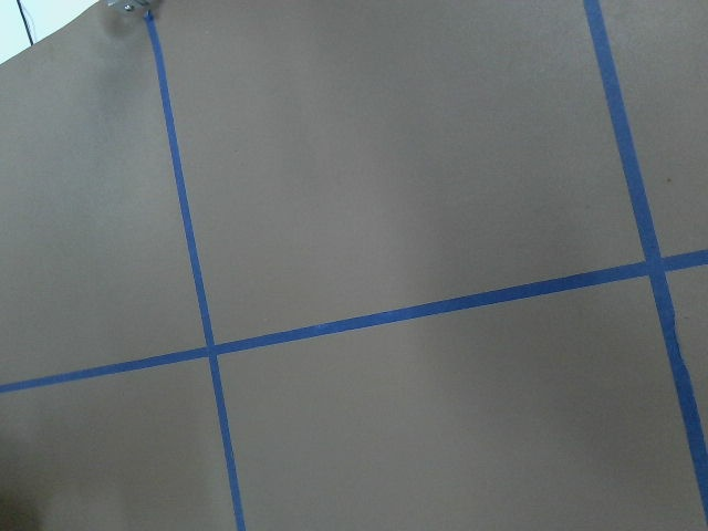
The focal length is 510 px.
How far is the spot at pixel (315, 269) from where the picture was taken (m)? Roughly 0.464 m from the viewpoint.
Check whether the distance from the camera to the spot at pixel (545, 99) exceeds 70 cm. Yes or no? No
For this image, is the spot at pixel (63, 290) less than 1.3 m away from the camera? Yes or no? Yes
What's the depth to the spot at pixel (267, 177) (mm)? Maybe 484 mm.
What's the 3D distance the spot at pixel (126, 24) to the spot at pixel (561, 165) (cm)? They're about 47.5 cm apart.
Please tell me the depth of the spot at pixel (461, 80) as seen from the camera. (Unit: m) Estimated at 0.411 m.
